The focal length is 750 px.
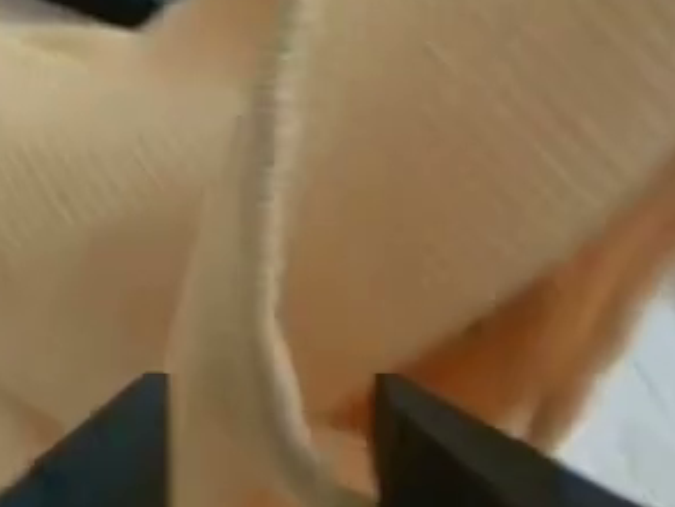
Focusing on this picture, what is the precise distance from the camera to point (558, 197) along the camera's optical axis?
0.356 ft

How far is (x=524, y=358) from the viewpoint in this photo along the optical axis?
119 mm

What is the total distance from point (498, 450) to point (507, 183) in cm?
4.0

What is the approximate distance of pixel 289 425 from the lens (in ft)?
0.310

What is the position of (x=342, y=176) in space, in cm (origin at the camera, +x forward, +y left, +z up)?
(10.8, 0.0, 1.1)

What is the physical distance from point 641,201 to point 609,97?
16 mm

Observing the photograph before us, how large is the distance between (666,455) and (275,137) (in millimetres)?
402

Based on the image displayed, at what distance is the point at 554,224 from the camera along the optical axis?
0.110 metres

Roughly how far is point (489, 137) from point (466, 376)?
3.7 cm

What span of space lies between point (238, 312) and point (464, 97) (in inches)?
1.68

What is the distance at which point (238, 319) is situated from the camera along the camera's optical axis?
0.312 feet

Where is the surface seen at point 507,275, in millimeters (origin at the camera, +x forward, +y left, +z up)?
(111, -23, -3)

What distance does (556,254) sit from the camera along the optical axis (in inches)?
4.38

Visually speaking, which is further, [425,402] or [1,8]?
[1,8]

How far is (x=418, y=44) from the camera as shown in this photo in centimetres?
10.5

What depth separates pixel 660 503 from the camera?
15.53 inches

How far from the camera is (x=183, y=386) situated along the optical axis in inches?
4.42

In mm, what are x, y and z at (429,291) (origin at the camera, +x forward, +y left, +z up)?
(112, -13, -6)

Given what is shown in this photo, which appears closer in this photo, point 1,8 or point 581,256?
point 581,256

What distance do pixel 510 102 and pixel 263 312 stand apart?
44 millimetres
